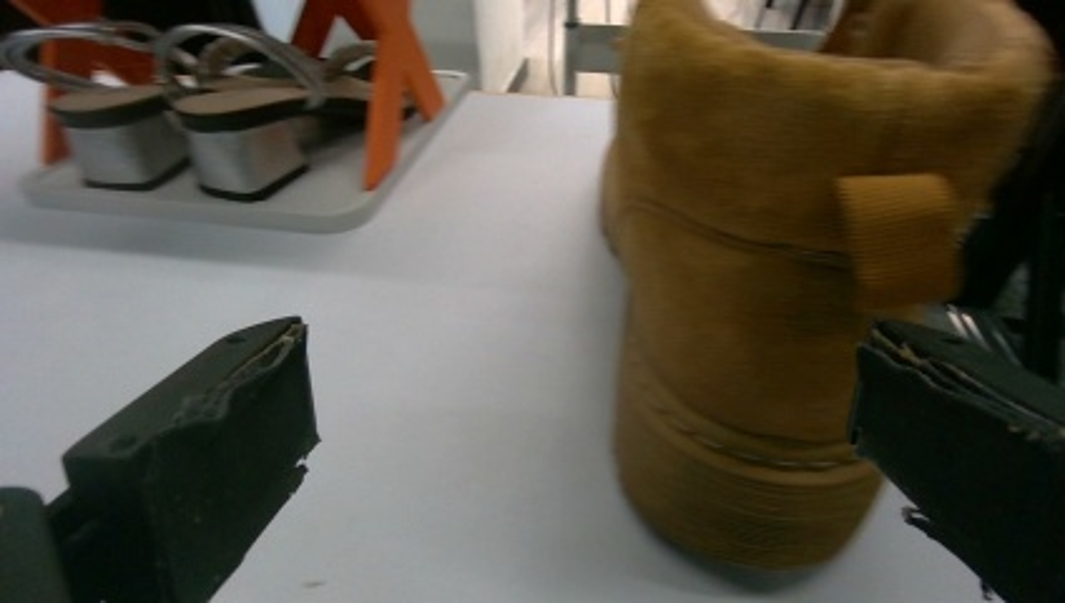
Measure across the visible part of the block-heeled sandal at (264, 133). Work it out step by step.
True size ≈ 8.9 cm
Edges: (264, 36), (264, 197)
Apparent size = 197 - 36 = 161 px
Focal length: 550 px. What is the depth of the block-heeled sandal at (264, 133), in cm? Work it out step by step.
Distance = focal length · true size / apparent size = 550 · 8.9 / 161 = 30.4 cm
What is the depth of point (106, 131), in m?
0.318
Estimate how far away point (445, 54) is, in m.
1.682
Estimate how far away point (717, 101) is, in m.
0.113
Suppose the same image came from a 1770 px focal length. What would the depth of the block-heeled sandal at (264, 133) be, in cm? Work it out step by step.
Distance = focal length · true size / apparent size = 1770 · 8.9 / 161 = 97.8 cm
